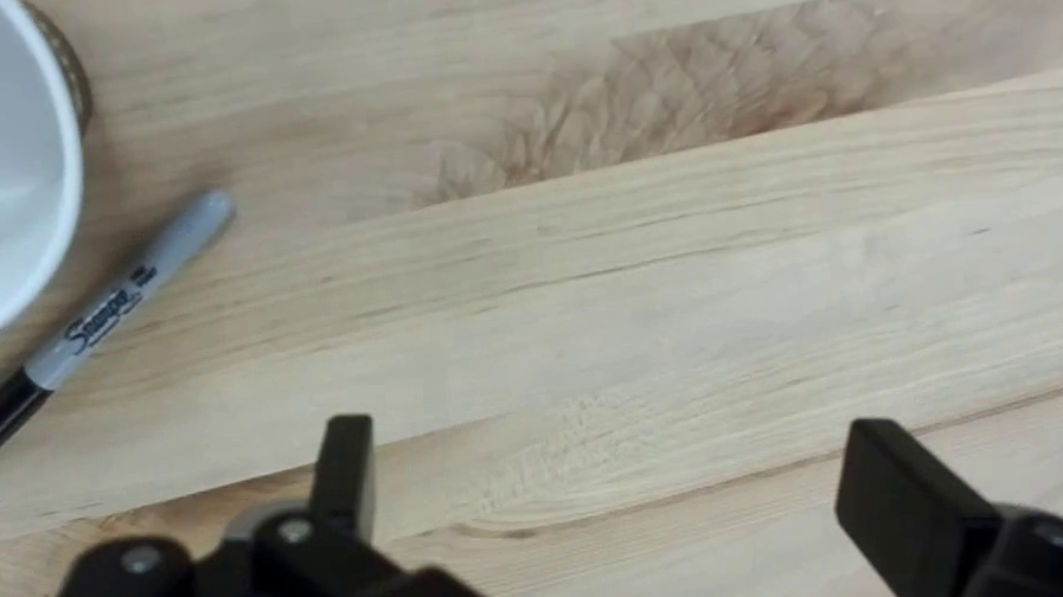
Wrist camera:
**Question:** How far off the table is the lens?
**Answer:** It's 290 mm up.

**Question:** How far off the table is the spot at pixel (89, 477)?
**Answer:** Its height is 0 mm.

